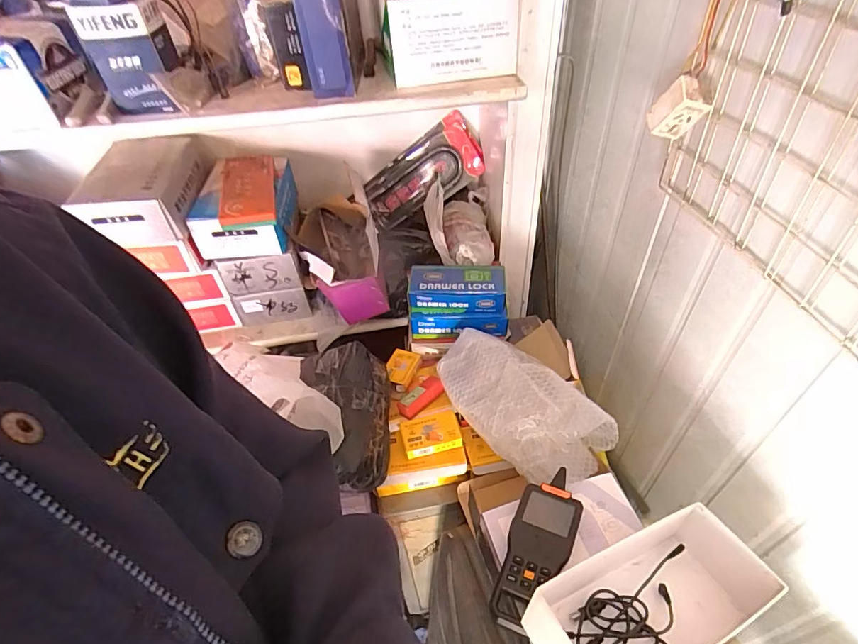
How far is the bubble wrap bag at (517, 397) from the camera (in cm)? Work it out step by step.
Edge pixels: (448, 347), (596, 469)
Physical span ≈ 30.7 cm
Span in the image = sqrt((596 - 448)^2 + (469 - 347)^2) = 192 px
Focal length ≈ 460 px
Depth = focal length * physical span / span in the image = 460 * 30.7 / 192 = 73.6 cm
